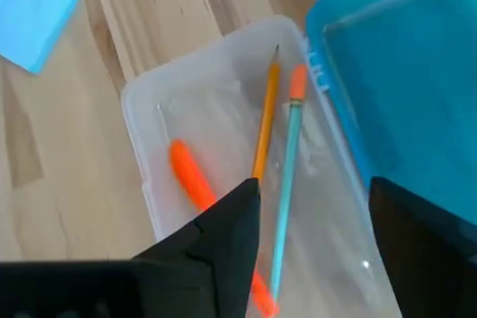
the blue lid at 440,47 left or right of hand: right
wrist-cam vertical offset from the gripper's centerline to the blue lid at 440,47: 1.2 in up
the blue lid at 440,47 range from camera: 9.3 in
